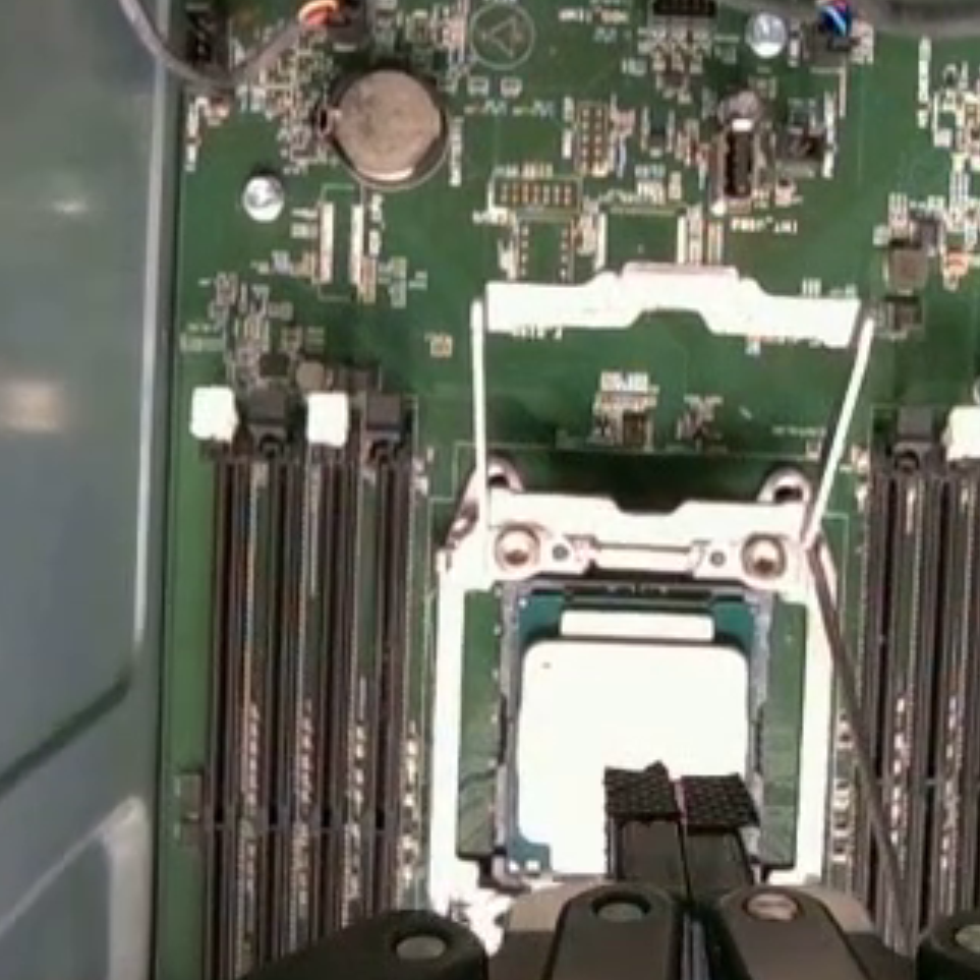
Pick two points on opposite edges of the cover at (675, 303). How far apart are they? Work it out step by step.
Actual size: about 7.0 cm
Opposite edges: (486, 296), (858, 311)
Size in pixels = sqrt((858 - 486)^2 + (311 - 296)^2) = 372 px
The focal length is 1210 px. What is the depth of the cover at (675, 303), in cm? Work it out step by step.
Distance = focal length * actual size / size in pixels = 1210 * 7.0 / 372 = 22.8 cm
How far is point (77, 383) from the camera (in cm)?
19.5
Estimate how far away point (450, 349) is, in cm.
23.1
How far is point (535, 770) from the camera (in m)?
0.225
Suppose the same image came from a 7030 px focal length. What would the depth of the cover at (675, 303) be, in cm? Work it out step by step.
Distance = focal length * actual size / size in pixels = 7030 * 7.0 / 372 = 132.3 cm
